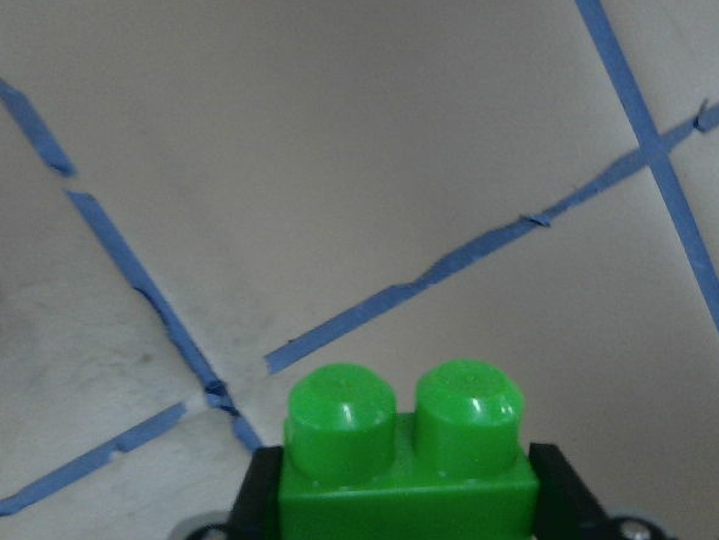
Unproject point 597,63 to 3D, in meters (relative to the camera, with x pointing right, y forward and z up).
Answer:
(0.107, 0.254, 0.093)

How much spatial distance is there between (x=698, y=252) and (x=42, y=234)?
1.020 feet

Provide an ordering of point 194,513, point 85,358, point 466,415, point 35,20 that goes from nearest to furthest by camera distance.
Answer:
point 466,415 → point 35,20 → point 85,358 → point 194,513

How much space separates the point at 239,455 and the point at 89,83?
187 millimetres

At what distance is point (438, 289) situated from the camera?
0.896 ft

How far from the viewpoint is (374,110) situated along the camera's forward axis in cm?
25.3

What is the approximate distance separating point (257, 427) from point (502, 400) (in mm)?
175

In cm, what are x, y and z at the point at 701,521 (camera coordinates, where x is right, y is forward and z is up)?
(19.0, 31.2, -14.0)

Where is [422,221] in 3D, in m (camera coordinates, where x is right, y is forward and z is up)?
(0.029, 0.265, 0.023)

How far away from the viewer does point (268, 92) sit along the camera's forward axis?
0.814ft

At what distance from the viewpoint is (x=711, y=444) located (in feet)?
0.989

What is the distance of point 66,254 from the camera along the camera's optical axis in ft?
0.847

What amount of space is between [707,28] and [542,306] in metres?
0.146

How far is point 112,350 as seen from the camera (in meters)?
0.270

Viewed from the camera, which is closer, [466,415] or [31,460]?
[466,415]

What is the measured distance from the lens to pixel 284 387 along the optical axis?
0.279 meters

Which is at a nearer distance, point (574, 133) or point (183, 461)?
point (574, 133)

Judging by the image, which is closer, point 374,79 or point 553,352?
point 374,79

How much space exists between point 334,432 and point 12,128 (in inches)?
8.18

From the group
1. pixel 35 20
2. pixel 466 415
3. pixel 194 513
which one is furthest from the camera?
pixel 194 513

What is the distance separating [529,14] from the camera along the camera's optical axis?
0.247 metres

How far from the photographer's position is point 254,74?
0.246 metres

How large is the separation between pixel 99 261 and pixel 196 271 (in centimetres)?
4.4
